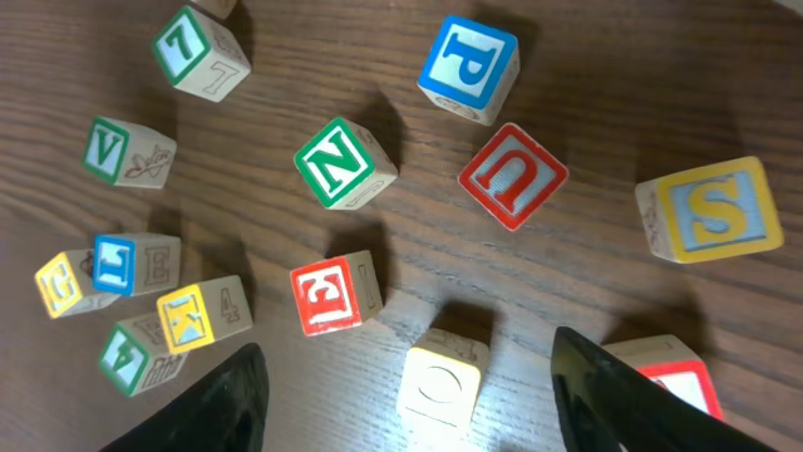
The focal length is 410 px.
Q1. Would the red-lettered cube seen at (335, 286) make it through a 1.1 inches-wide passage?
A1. No

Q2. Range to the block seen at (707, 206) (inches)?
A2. 5.2 inches

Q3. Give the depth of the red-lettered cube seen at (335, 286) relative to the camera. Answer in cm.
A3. 17.5 centimetres

